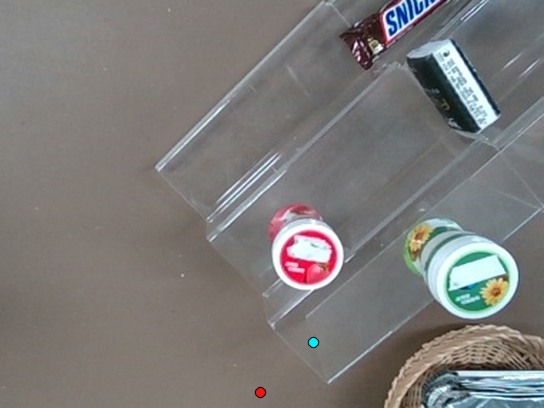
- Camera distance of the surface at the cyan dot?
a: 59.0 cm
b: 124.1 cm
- a
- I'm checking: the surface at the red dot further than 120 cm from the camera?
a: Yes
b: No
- b
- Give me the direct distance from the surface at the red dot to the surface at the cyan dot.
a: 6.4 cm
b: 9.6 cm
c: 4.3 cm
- b
